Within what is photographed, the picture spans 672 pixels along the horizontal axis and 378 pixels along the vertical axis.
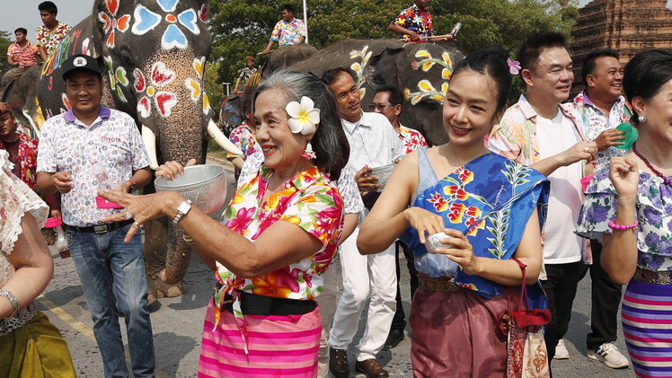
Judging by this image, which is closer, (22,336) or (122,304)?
(22,336)

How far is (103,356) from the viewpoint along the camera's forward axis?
14.1 feet

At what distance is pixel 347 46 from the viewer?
9.40m

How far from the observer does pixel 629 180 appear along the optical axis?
2.76 metres

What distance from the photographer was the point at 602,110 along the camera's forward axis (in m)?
4.94

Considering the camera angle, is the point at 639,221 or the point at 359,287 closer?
the point at 639,221

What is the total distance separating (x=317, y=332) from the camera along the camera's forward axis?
2.51 meters

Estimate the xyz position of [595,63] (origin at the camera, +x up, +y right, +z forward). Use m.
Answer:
(0.88, 1.81, 5.06)

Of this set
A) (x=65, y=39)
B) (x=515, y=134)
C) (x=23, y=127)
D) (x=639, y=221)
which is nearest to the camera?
(x=639, y=221)

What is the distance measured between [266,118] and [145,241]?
13.5 feet

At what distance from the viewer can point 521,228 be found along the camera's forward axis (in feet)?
8.32

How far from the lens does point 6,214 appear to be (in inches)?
93.2

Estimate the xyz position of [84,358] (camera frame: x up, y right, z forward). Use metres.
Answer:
(-1.22, -1.81, 5.21)

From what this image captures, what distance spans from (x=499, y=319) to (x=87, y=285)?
2.62m

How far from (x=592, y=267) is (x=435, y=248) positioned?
3.50 meters

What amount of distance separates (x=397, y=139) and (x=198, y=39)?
81.8 inches

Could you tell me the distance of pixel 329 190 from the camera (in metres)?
2.49

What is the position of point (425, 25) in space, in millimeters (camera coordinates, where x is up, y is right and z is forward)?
(2220, 1211, 9753)

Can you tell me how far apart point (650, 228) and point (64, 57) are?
18.1ft

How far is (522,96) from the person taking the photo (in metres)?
3.85

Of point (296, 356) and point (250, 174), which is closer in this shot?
point (296, 356)

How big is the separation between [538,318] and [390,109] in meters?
3.15

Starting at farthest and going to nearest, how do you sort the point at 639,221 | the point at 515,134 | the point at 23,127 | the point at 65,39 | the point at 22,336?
the point at 23,127 → the point at 65,39 → the point at 515,134 → the point at 639,221 → the point at 22,336
